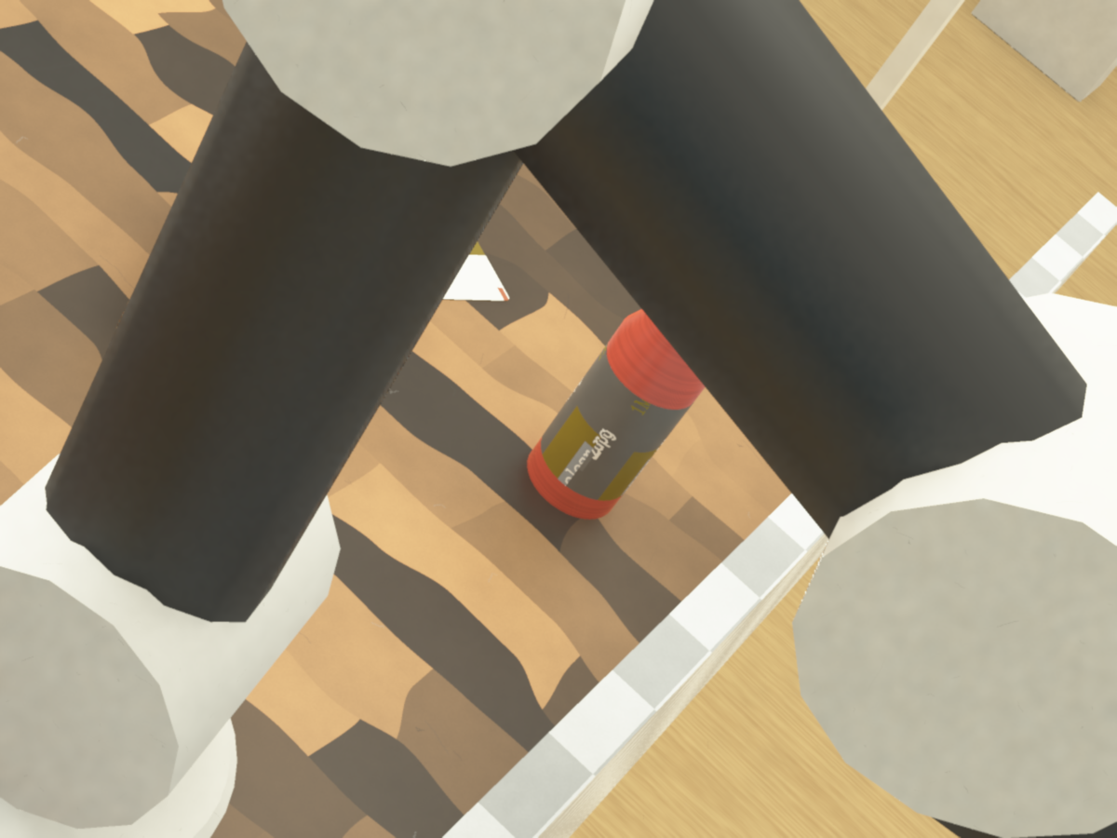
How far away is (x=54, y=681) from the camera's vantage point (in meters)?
0.58

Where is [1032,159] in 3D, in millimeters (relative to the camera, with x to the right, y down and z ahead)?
(893, -488, 3571)

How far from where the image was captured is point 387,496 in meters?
0.89

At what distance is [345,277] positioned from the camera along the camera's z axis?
49.6 centimetres

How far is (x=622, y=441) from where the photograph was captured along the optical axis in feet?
3.00

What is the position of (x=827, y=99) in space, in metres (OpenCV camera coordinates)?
(0.064, -0.077, 0.454)

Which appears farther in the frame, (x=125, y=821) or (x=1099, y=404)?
(x=125, y=821)

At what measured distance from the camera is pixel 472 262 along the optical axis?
1.05 m

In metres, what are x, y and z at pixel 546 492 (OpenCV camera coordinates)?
(-0.006, 0.036, 0.944)

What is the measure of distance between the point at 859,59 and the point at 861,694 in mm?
3140

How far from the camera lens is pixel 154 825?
66.9 centimetres

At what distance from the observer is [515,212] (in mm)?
1108

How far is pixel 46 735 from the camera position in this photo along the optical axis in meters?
0.60

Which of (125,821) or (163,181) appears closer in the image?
(125,821)

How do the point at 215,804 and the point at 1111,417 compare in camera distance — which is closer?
the point at 1111,417

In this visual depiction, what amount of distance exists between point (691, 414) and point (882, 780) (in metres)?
0.56

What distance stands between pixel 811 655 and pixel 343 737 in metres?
0.34

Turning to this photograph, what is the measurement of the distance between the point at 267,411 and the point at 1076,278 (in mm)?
2966

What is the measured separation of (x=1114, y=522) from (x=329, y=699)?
423 mm

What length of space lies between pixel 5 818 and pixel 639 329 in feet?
1.25

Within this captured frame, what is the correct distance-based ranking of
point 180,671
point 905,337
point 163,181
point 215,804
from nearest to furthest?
point 905,337, point 180,671, point 215,804, point 163,181

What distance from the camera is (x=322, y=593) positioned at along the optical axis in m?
0.67

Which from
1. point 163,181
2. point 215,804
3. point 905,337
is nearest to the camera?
point 905,337
